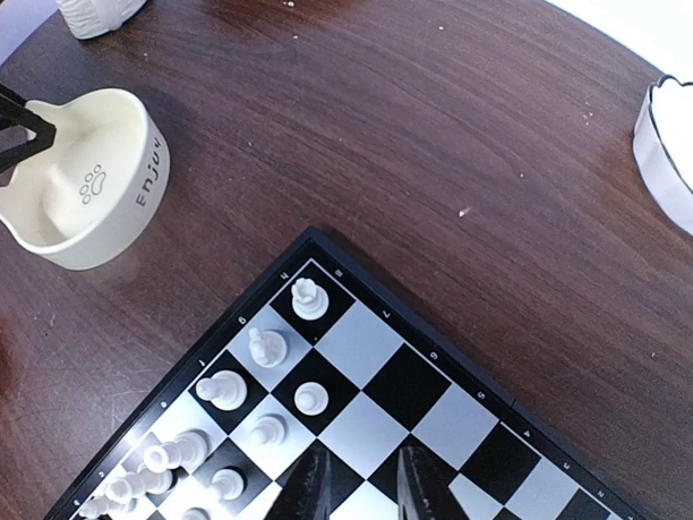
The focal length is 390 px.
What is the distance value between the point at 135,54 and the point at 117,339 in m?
0.263

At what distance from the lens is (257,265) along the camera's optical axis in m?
0.217

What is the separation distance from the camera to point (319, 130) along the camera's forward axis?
0.246 meters

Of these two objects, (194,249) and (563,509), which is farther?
(194,249)

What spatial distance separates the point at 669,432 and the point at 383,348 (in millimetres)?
204

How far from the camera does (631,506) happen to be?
14.4 centimetres

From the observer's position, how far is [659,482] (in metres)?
0.159

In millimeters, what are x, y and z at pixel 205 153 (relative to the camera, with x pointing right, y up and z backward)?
(-97, 73, -245)

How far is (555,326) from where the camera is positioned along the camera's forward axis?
0.650 feet

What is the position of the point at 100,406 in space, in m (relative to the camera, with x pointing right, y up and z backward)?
(-0.152, -0.089, -0.192)

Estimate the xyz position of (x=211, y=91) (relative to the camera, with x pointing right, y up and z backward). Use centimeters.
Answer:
(-10.5, 13.0, -26.5)

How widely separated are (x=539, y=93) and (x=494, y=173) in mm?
96

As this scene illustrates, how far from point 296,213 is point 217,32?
0.676ft

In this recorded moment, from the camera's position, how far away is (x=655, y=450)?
0.167m

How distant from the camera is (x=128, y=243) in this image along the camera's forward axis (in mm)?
223

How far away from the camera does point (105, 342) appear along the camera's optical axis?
20.5 cm

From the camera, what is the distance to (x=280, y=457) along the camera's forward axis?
0.549 ft

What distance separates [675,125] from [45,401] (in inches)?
19.66

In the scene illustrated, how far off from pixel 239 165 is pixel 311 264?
0.302ft

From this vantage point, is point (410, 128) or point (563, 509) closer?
point (563, 509)
